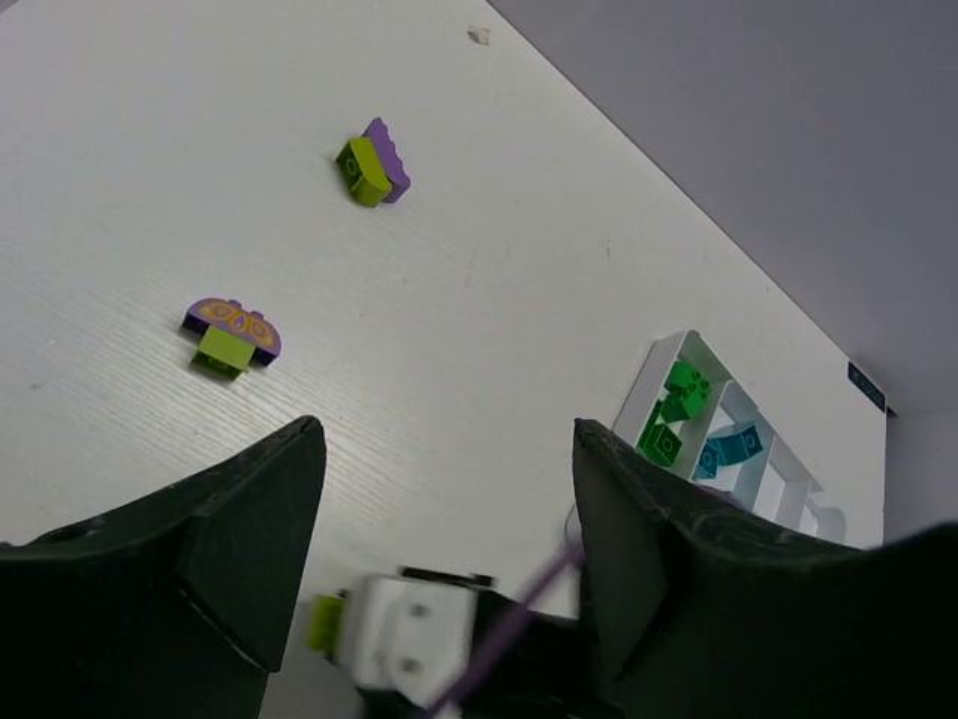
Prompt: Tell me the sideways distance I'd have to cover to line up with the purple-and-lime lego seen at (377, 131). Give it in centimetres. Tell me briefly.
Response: From here, 7.0 cm left.

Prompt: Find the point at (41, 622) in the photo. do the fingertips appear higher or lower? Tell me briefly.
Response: In the photo, the fingertips appear higher than the point at (41, 622).

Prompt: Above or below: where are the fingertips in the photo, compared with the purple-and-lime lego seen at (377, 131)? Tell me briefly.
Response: The fingertips appear below the purple-and-lime lego seen at (377, 131) in the photo.

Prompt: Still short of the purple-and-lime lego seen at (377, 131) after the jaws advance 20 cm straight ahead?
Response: yes

